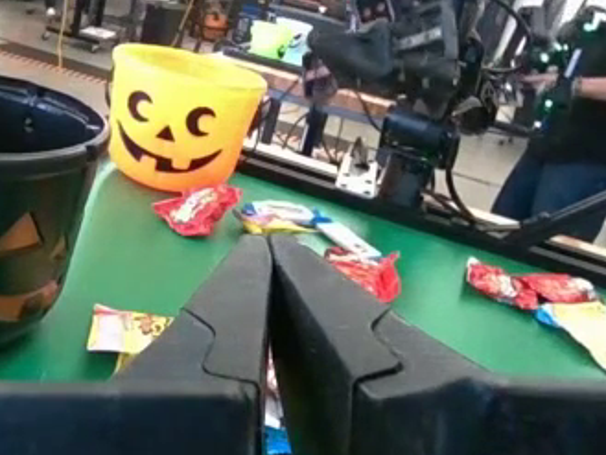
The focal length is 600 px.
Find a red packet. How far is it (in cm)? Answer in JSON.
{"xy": [196, 210], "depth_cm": 57.7}
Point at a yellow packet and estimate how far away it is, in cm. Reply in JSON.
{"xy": [595, 326], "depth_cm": 56.1}
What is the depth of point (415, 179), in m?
0.738
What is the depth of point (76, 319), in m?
0.401
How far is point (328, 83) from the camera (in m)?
0.669
